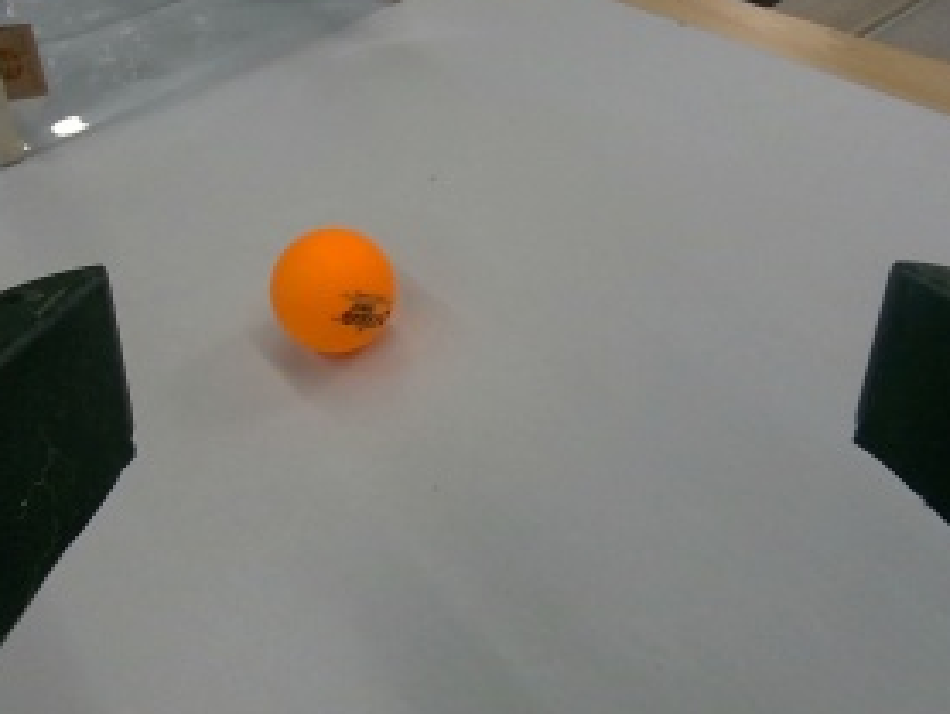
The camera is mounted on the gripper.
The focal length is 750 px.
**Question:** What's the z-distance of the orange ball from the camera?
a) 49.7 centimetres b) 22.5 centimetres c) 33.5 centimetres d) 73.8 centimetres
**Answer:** b

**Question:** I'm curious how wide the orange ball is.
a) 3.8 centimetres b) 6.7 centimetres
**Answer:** a

